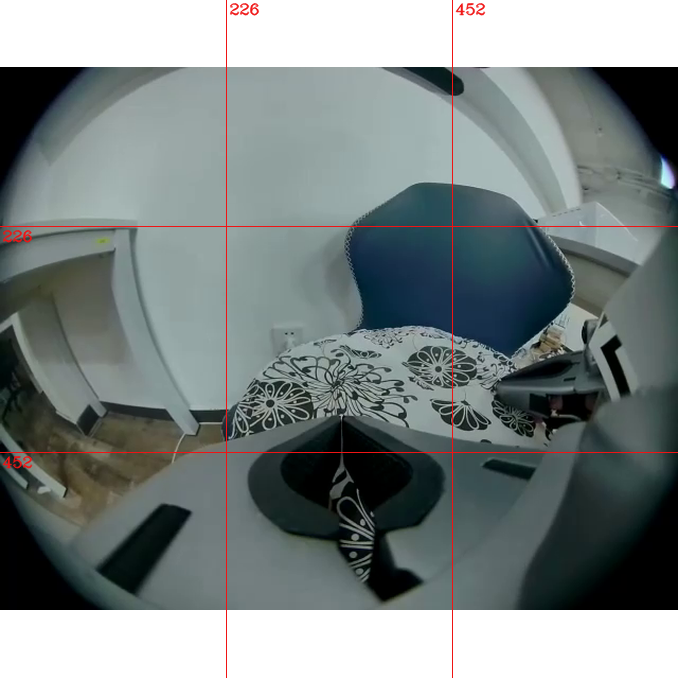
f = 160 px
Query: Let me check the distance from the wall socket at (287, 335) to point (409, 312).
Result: 318 millimetres.
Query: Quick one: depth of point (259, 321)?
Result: 396 millimetres.
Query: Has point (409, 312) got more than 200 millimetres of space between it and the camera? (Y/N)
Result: Y.
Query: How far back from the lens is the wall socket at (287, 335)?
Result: 429 millimetres.
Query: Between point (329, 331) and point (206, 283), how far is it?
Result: 354 millimetres.
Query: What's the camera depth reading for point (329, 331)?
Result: 455 millimetres.
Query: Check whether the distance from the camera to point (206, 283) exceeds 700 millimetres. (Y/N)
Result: N.
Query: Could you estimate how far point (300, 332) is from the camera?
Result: 435 millimetres.
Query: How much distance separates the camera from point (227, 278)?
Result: 332 millimetres.
